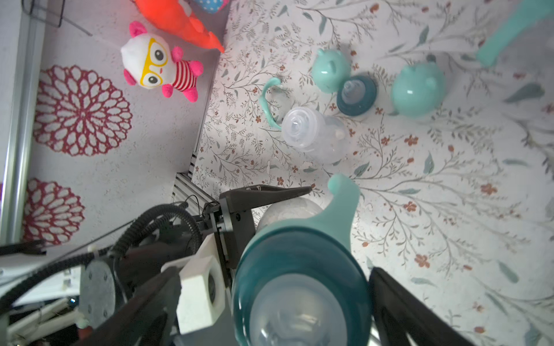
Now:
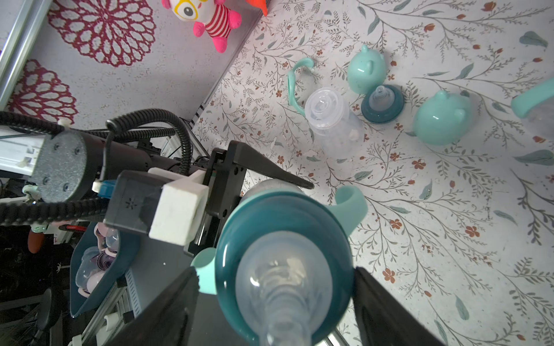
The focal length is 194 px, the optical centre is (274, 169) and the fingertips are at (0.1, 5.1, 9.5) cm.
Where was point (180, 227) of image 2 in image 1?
[201, 311]
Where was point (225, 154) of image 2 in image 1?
[221, 209]
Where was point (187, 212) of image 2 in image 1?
[201, 294]
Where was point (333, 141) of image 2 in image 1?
[322, 148]
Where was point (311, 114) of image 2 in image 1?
[290, 138]
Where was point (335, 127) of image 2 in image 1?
[316, 140]
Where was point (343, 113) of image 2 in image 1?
[318, 126]
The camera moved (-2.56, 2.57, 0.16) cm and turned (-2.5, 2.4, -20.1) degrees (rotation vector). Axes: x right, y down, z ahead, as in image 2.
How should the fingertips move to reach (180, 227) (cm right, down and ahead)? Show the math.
Match in image 1: (201, 311)
Lens distortion: small, but non-square pixels can throw off triangulation
Depth ≈ 12.6 cm
Right of the camera ≈ -6.2 cm
Down from the camera ≈ 3.5 cm
From the fingertips = (right, down, depth) − fingertips = (-6.2, 3.5, 12.6) − (0.1, 5.1, 9.5) = (-6.3, -1.6, 3.1) cm
Between the fingers? no
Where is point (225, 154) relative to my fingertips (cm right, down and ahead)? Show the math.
Match in image 1: (221, 209)
Lens distortion: small, but non-square pixels can throw off triangulation
Depth ≈ 18.4 cm
Right of the camera = (x − centre x) × depth ÷ focal length = (225 − 274) × 18.4 ÷ 194 = -4.6 cm
Down from the camera = (y − centre y) × depth ÷ focal length = (154 − 169) × 18.4 ÷ 194 = -1.4 cm
From the fingertips = (right, down, depth) − fingertips = (-4.6, -1.4, 18.4) − (0.1, 5.1, 9.5) = (-4.7, -6.5, 8.9) cm
Between the fingers? no
